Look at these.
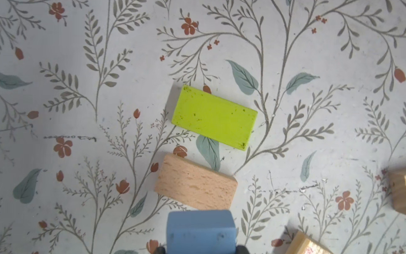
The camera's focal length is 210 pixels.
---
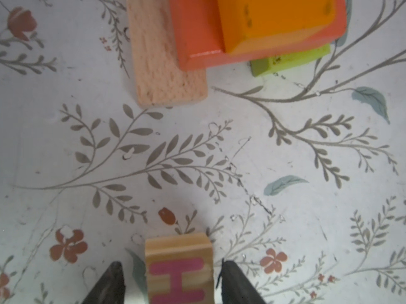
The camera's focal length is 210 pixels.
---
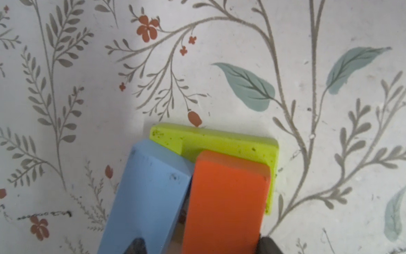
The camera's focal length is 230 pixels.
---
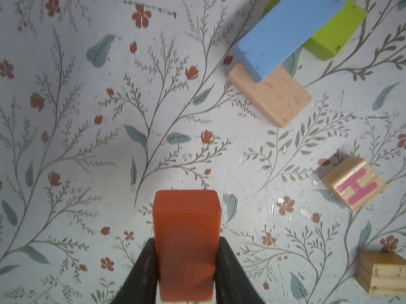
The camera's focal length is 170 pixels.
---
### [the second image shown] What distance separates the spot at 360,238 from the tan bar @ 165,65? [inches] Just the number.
5.5

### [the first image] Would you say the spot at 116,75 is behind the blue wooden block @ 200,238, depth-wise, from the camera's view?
Yes.

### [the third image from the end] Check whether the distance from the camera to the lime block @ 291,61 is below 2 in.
No.

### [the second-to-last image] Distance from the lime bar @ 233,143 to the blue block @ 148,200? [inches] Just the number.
1.7

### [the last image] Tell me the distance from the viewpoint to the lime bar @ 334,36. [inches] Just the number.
5.0

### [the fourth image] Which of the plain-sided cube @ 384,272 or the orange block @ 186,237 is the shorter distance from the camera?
orange block

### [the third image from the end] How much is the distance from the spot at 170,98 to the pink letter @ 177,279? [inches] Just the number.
2.9

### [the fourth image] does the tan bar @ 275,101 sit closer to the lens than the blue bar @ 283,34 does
No.

